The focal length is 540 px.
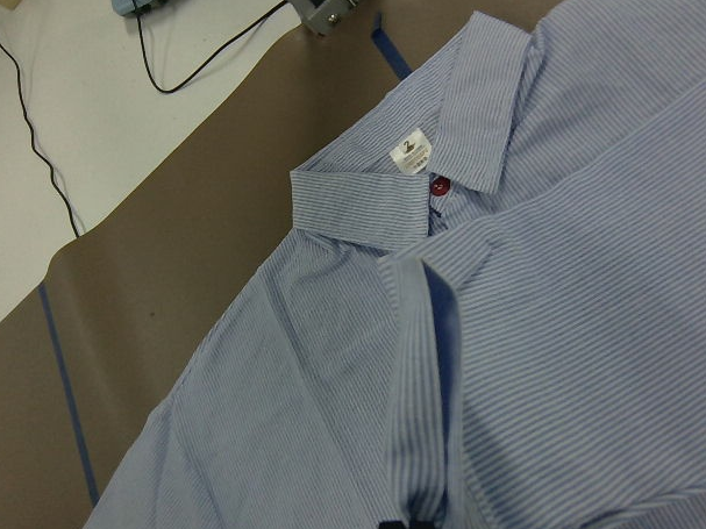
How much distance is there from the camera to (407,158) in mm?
352

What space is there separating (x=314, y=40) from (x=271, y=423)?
0.28m

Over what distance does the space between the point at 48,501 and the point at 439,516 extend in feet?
1.45

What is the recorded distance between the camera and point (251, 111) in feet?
1.41

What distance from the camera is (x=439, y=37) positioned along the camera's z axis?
14.03 inches

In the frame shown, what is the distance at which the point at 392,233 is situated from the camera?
337 mm

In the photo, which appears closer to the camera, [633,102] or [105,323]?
[633,102]

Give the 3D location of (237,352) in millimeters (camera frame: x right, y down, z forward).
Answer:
(-84, 65, 394)

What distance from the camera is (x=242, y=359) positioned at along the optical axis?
391 mm

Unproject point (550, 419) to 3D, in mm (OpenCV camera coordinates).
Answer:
(92, 72, 248)

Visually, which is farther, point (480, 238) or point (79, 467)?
point (79, 467)

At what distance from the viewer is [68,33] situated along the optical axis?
0.79 m

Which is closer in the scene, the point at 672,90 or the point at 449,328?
the point at 449,328

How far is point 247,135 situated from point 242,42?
23.1cm

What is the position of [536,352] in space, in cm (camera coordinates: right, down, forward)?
(9.0, 4.4, 26.3)

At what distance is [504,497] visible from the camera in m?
0.24

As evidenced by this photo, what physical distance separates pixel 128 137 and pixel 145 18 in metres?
0.16

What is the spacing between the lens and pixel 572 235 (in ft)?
0.92

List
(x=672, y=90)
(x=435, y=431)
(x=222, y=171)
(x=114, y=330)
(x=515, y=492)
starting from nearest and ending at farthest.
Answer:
(x=435, y=431), (x=515, y=492), (x=672, y=90), (x=222, y=171), (x=114, y=330)

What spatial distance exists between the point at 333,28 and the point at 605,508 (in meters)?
0.35

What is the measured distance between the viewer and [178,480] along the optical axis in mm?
399

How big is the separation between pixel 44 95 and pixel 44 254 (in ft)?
0.81

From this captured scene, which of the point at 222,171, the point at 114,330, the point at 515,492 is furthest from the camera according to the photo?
the point at 114,330
